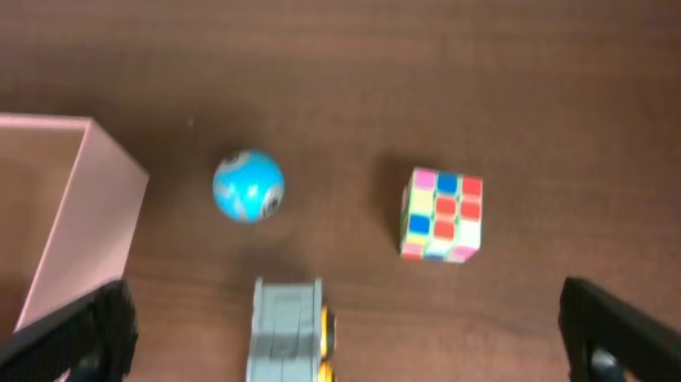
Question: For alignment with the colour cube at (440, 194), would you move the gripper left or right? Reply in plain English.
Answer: With respect to the fingers, the colour cube at (440, 194) is located on the right.

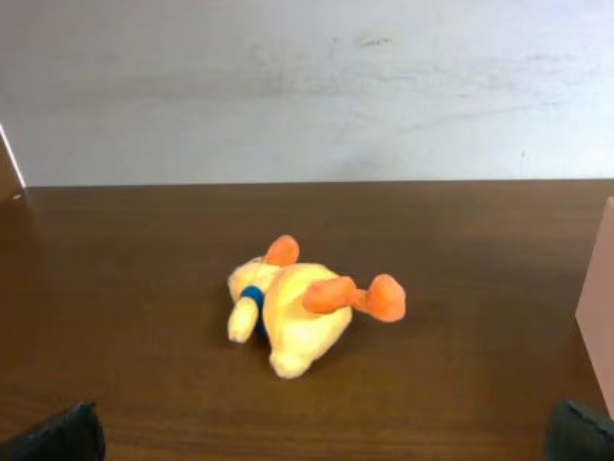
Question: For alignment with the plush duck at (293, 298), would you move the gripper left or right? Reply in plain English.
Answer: With respect to the fingers, the plush duck at (293, 298) is located on the left.

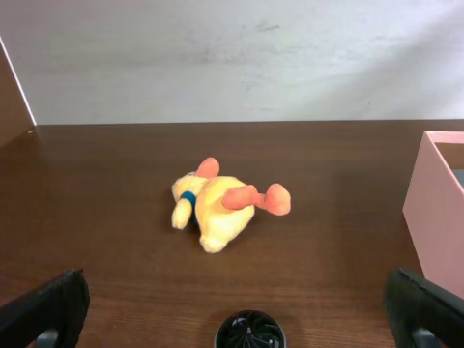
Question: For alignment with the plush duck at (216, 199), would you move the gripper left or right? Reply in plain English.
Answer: With respect to the fingers, the plush duck at (216, 199) is located on the left.

